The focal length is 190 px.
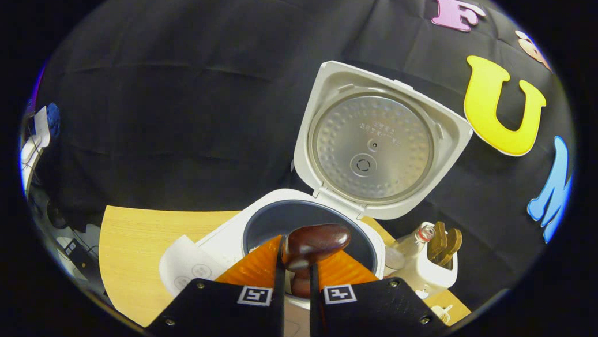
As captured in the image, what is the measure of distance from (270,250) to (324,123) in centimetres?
20.3

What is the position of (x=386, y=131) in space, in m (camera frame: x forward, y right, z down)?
(0.231, 0.120, -0.056)

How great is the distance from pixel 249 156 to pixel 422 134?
2.341ft

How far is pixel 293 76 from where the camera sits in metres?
0.65

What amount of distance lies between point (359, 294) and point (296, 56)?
2.517ft

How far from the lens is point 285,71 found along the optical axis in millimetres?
623

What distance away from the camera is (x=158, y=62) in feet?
1.33

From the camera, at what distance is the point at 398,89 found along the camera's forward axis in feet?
0.61

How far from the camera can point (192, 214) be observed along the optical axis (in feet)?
1.69

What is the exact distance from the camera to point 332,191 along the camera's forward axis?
317 mm

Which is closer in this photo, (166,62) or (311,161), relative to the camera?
(311,161)

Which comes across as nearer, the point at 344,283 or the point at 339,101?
the point at 344,283

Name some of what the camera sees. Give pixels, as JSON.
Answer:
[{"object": "open white rice cooker", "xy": [294, 224]}]

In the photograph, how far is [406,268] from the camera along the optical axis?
0.792 ft

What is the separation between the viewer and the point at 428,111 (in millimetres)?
189

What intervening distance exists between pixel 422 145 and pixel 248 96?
626mm

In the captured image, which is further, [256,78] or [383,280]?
[256,78]

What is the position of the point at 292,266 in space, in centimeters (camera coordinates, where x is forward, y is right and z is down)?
(9.7, -0.3, 6.7)
